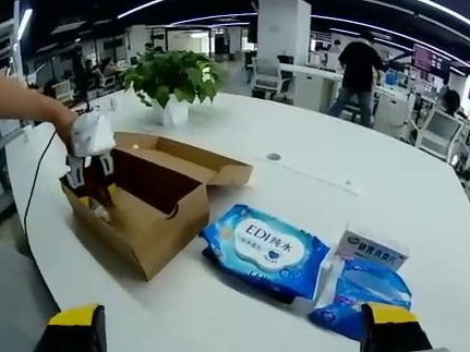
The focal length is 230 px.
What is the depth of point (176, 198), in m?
0.417
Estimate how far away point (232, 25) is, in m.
4.674
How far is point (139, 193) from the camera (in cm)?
48.2
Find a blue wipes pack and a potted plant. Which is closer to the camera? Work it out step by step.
Blue wipes pack: at (278, 257), depth ~ 31.1 cm
Potted plant: at (167, 80), depth ~ 66.9 cm
Compare the depths: 31.1 < 66.9
Closer to the camera: blue wipes pack
